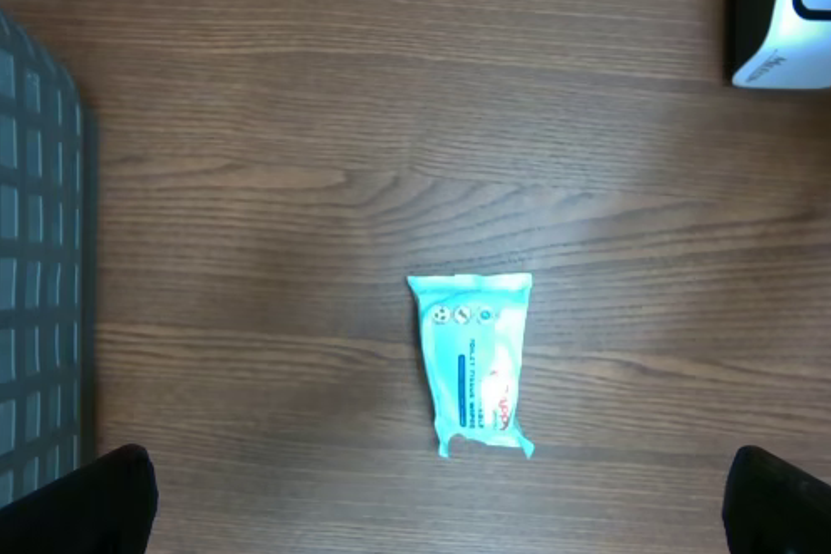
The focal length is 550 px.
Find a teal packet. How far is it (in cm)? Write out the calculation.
Pixel: (470, 307)
Opposite edges: (469, 275), (472, 439)
Apparent span = sqrt((472 - 469)^2 + (439 - 275)^2) = 164 px
True span: about 11.5 cm
Distance from the camera = focal length * true span / apparent span = 550 * 11.5 / 164 = 38.6 cm
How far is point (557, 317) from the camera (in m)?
0.406
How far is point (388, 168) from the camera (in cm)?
40.3
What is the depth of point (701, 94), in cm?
41.4
